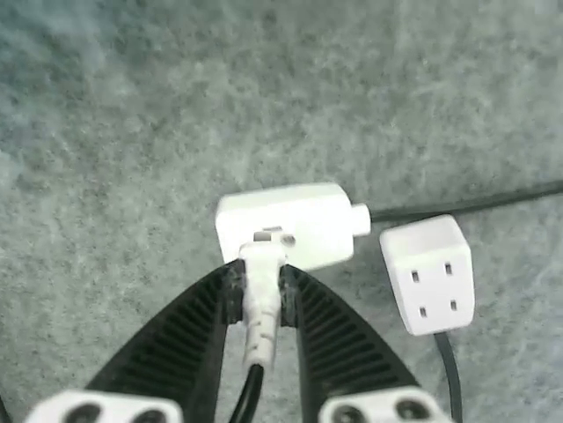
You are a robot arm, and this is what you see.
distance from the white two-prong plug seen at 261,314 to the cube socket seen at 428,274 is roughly 2.7 inches
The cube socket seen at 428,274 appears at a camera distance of 5.8 inches.
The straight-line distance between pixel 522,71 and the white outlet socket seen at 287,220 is 3.8 inches.
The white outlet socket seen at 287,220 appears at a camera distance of 5.7 inches.
